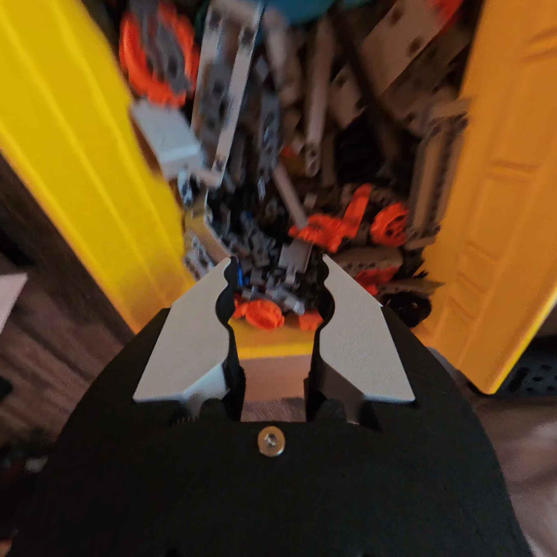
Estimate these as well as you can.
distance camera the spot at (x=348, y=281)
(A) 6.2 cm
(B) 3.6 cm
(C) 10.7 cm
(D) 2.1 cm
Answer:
(C) 10.7 cm
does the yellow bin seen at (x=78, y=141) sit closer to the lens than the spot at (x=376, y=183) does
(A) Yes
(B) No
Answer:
(A) Yes
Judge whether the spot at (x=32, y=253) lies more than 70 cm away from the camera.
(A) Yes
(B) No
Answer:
(A) Yes
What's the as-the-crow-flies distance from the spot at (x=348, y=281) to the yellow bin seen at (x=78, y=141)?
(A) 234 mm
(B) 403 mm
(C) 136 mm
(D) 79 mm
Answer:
(C) 136 mm
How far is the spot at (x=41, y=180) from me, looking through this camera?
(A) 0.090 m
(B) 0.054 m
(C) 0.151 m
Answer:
(A) 0.090 m
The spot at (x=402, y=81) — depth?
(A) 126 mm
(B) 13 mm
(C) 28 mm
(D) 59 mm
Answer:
(A) 126 mm
